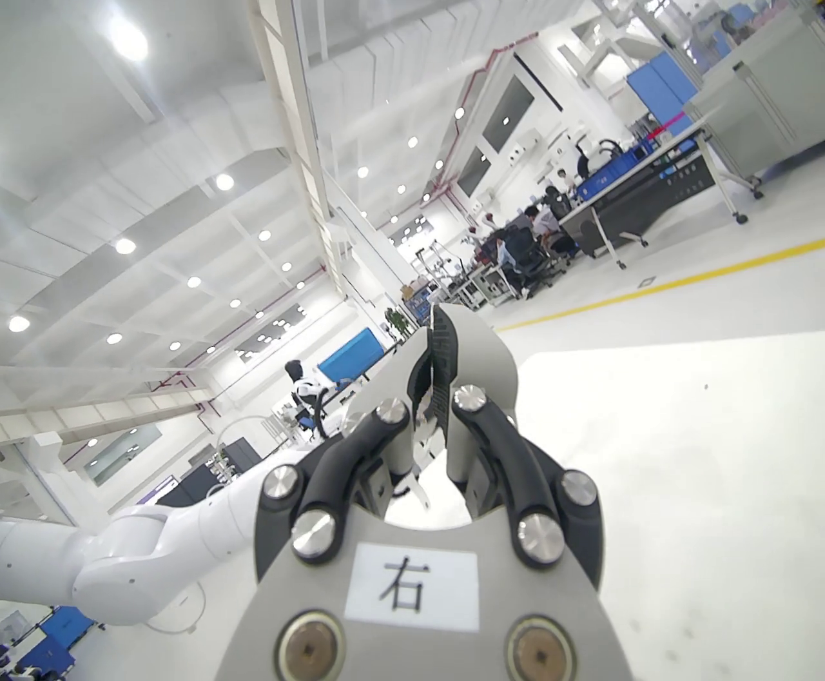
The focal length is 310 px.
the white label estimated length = 2.2 centimetres
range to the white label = 5.0 centimetres
